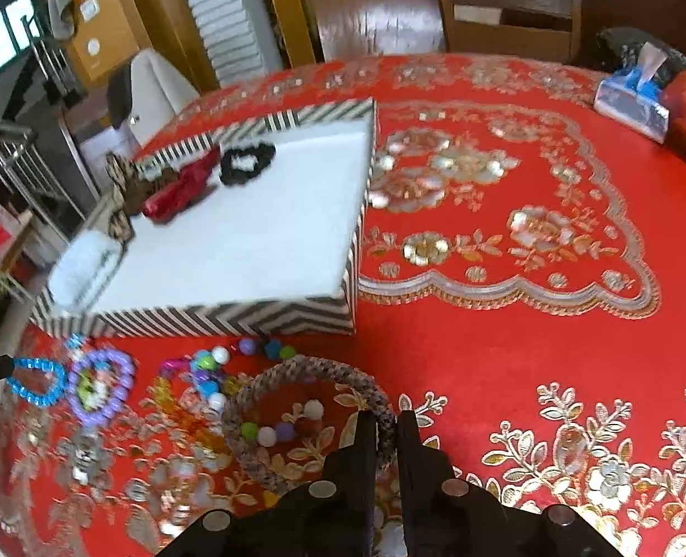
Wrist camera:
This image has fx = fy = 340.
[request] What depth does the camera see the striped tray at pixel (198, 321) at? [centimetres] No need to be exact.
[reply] In camera coordinates, the striped tray at pixel (198, 321) has a depth of 18 centimetres.
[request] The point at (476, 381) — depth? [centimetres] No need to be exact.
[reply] The range from the camera to the point at (476, 381) is 15 centimetres.
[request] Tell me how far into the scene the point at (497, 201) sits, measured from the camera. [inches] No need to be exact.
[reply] The estimated depth of the point at (497, 201) from the camera is 9 inches.
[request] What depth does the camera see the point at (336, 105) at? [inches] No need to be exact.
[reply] In this image, the depth of the point at (336, 105) is roughly 12 inches.
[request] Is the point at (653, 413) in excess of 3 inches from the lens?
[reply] Yes.
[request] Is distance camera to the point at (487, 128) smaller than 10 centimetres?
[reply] No.
